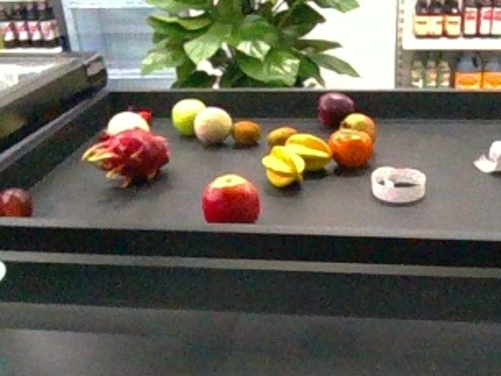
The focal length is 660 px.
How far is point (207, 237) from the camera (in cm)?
91.5
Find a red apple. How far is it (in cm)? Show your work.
Pixel: (229, 197)
Edges: (202, 198), (258, 198)
Size in the image = 258 - 202 = 56 px
Real size ≈ 9.1 cm
Distance = focal length · real size / size in the image = 660 · 9.1 / 56 = 107.2 cm
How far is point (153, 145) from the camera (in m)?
1.27
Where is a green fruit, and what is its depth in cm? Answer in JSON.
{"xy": [186, 109], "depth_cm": 147.8}
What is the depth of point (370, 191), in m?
1.22
